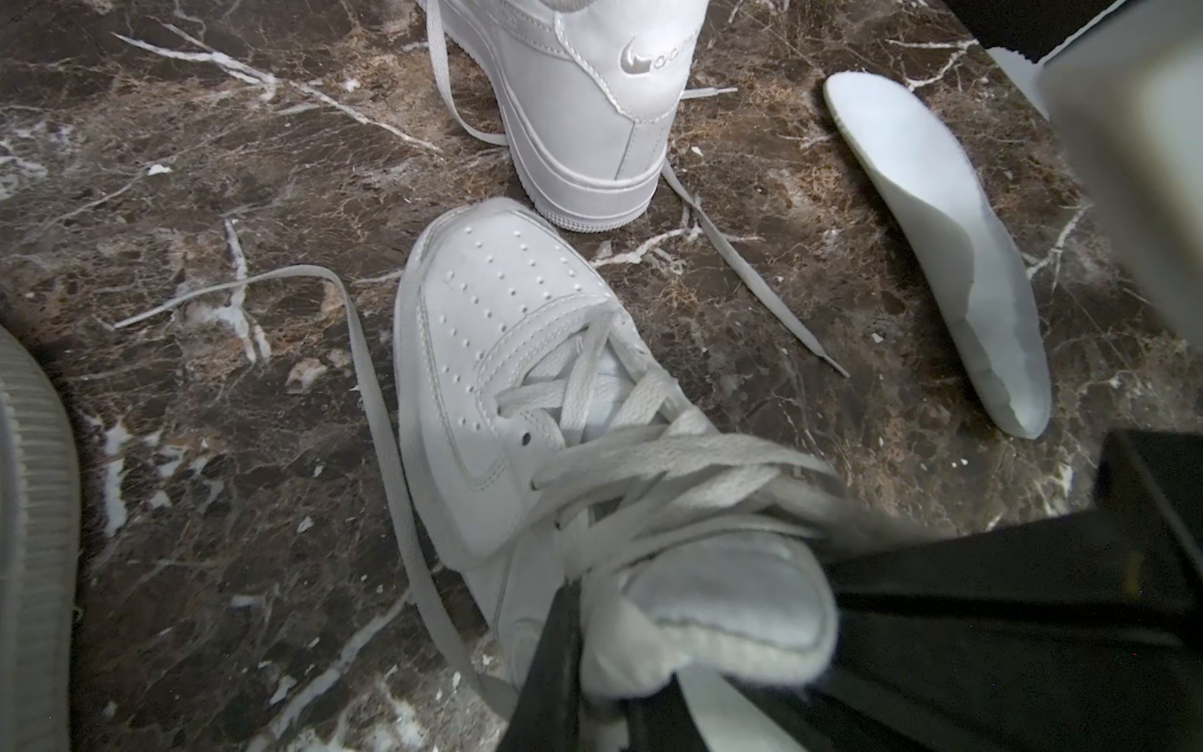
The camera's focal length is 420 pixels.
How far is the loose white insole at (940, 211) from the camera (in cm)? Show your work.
Actual size ≈ 25.3 cm
Edge pixels: (868, 73), (1049, 419)
Size in pixels = √((1049 - 868)² + (419 - 73)²) = 390 px
Distance = focal length · actual size / size in pixels = 420 · 25.3 / 390 = 27.2 cm
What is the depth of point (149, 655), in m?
0.145
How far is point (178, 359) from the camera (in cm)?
17.6
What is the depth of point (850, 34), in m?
0.362
